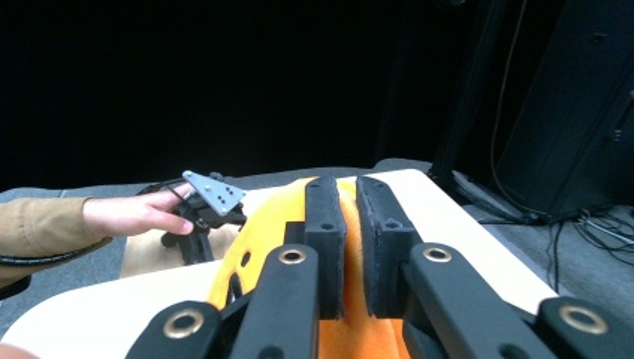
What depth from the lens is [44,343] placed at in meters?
0.268

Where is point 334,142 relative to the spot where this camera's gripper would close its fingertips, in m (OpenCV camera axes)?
(0.073, -0.174, 1.393)

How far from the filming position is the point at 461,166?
5.764 feet

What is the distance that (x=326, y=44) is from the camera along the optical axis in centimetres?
124.6

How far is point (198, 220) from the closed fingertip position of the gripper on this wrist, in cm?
36.5

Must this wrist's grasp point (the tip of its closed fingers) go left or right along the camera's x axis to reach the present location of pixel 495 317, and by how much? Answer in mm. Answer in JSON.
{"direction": "right", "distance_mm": 20}

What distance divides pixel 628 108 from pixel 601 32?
0.306 metres

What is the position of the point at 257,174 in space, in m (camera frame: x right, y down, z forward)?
(-0.263, -0.022, 1.464)

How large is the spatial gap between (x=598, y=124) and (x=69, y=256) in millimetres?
1693

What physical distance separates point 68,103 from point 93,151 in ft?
0.617

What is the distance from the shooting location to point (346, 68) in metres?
1.324

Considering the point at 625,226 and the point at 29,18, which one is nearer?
the point at 29,18

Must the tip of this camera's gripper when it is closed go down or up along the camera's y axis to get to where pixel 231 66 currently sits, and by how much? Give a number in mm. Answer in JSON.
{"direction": "up", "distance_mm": 415}

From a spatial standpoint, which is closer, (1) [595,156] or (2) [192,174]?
(2) [192,174]

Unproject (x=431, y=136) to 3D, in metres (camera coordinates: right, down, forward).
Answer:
(0.593, -0.218, 1.676)

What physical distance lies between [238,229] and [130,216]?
6.76 inches

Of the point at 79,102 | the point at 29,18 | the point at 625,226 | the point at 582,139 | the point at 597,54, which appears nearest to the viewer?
the point at 29,18

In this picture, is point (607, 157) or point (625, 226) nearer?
point (607, 157)

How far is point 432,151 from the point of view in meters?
1.736

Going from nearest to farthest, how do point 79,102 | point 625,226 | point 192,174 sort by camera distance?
1. point 192,174
2. point 79,102
3. point 625,226

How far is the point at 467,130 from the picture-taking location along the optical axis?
1595mm

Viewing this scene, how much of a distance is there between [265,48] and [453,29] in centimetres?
82.1

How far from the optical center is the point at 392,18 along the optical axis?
1.276 m

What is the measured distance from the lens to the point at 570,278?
1.371 m

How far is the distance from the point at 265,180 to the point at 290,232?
1467mm

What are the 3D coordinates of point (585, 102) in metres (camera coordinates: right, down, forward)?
(1.068, -0.304, 1.280)

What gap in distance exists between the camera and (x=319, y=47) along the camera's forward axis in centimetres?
124.1
